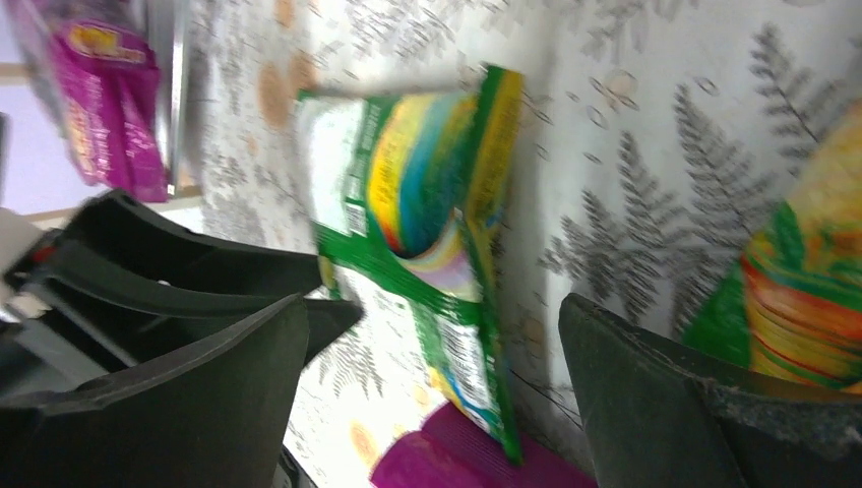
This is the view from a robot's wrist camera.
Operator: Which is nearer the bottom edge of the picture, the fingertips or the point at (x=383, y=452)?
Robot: the point at (x=383, y=452)
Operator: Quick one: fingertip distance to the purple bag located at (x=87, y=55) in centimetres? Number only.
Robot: 30.0
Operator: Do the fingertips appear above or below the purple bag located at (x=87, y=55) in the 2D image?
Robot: below
